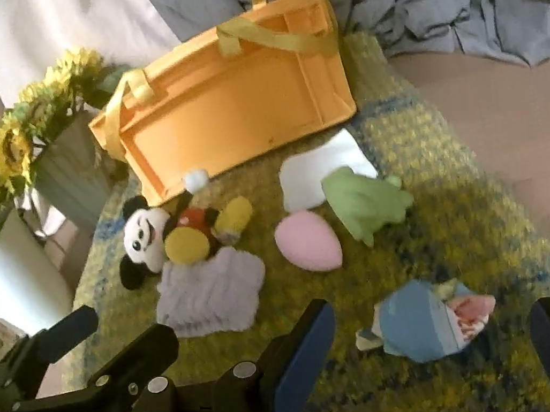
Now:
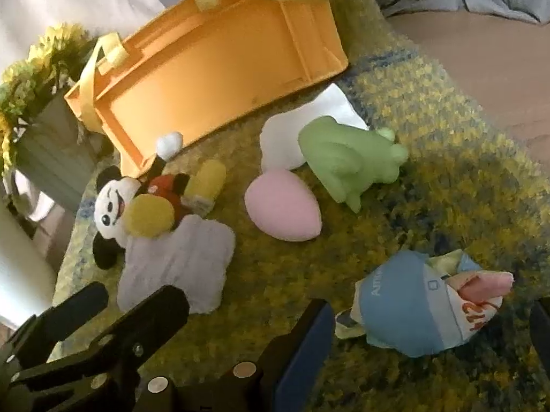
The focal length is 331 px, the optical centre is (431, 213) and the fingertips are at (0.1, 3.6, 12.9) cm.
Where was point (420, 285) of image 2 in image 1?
[426, 306]
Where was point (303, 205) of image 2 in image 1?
[326, 241]
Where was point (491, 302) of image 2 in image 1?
[480, 319]
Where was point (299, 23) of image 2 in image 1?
[312, 72]
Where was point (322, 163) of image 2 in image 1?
[343, 208]
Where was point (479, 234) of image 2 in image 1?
[471, 265]
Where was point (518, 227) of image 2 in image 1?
[503, 260]
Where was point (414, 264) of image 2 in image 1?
[420, 290]
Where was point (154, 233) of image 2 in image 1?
[192, 261]
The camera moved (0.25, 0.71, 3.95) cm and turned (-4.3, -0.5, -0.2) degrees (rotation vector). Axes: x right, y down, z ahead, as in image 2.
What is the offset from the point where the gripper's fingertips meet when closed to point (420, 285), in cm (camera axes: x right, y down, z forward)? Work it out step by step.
In image 1: (426, 306)
Lens distortion: small
Corrected for the turn = (426, 306) rotated by (4.3, 0.5, 0.2) degrees = (429, 280)
Parallax in x = 429 - 420 = 9 px, too small to triangulate
Depth ≈ 11.6 cm
Right of the camera = (x - centre x) * depth / focal length = (420 - 431) * 11.6 / 331 = -0.4 cm
Down from the camera = (y - centre y) * depth / focal length = (285 - 213) * 11.6 / 331 = 2.5 cm
From the fingertips = (right, down, depth) - fingertips = (-0.4, 2.5, 11.6) - (0.1, 3.6, 12.9) = (-0.5, -1.1, -1.3) cm
Between the fingers? maybe
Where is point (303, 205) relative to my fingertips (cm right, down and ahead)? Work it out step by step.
In image 1: (326, 241)
Lens distortion: too large to triangulate
Depth ≈ 16.4 cm
Right of the camera ≈ -6.7 cm
Down from the camera ≈ -0.4 cm
From the fingertips = (right, down, depth) - fingertips = (-6.7, -0.4, 16.4) - (0.1, 3.6, 12.9) = (-6.8, -4.0, 3.5) cm
Between the fingers? no
